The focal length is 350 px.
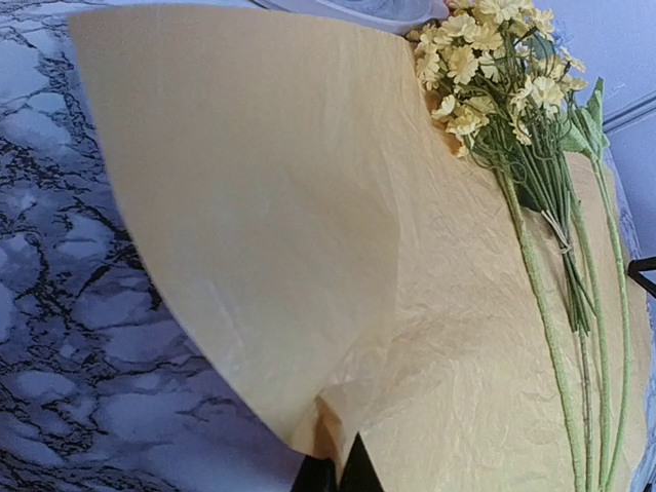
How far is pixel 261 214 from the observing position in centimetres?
13.0

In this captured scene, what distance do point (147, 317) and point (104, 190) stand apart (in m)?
0.048

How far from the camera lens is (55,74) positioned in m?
0.102

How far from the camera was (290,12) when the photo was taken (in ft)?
0.532

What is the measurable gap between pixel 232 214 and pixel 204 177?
0.059ft

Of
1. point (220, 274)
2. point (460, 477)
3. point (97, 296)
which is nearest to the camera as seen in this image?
point (97, 296)

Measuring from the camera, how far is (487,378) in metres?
0.163

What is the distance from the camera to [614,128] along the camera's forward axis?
1.852 ft

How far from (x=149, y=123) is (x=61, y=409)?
10.7 cm

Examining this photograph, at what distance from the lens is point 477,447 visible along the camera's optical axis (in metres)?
0.149

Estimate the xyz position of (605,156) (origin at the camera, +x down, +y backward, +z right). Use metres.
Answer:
(-0.168, -0.484, 0.510)

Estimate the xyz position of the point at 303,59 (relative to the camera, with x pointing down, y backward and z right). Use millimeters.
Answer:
(-94, -158, -13)

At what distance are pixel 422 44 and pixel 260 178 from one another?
14.3 centimetres

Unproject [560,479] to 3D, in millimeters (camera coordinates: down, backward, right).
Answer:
(175, -179, 175)

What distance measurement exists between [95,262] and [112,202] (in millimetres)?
22

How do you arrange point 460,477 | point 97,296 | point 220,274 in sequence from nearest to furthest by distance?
point 97,296
point 220,274
point 460,477

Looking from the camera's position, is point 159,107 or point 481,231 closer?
point 159,107

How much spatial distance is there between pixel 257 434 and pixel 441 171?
161 mm

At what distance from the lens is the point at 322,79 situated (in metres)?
0.160

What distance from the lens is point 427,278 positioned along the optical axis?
0.161 m

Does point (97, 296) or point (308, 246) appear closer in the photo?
point (97, 296)

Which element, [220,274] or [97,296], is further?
[220,274]

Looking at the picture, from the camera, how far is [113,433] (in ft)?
0.278
